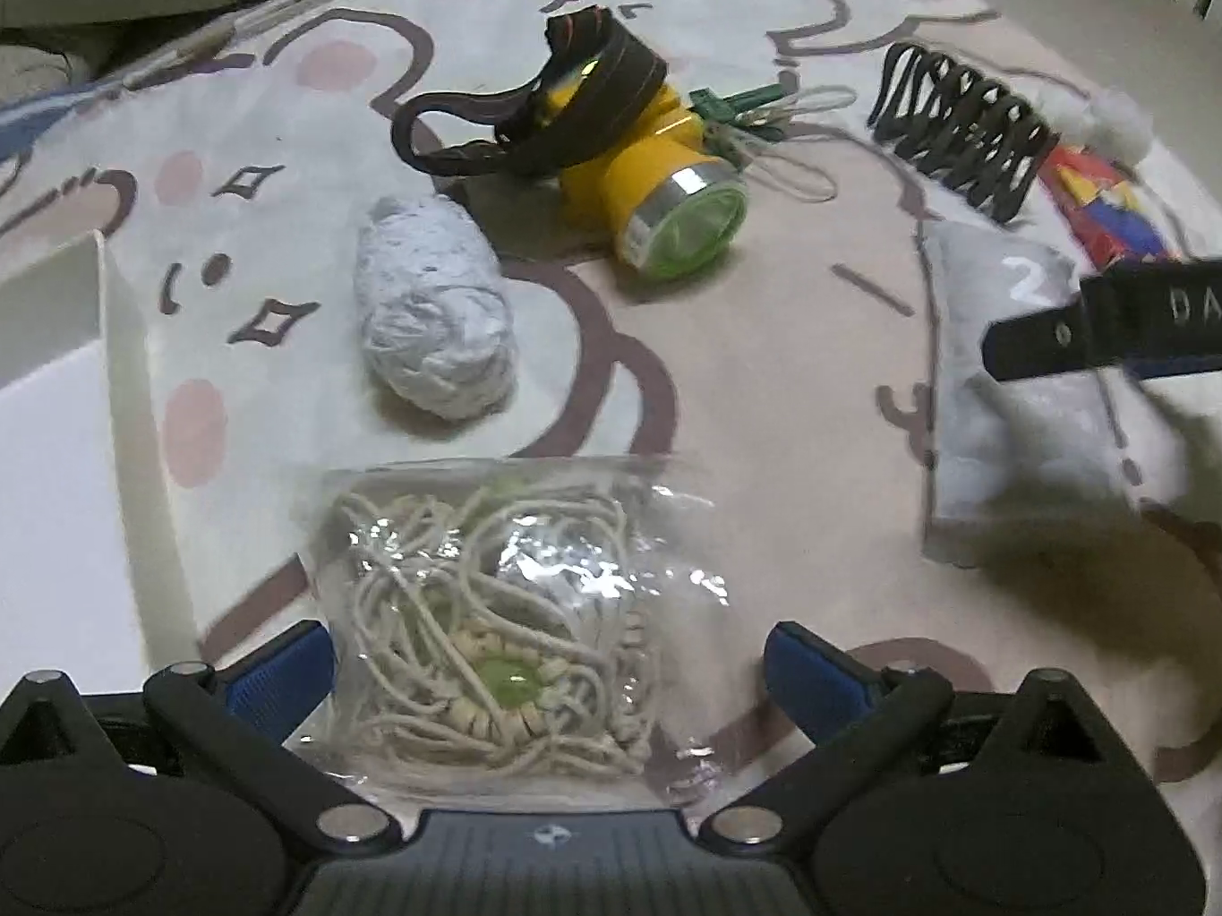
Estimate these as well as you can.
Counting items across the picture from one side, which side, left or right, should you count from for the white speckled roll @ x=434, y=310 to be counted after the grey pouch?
right

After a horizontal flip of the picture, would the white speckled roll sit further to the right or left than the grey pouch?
right

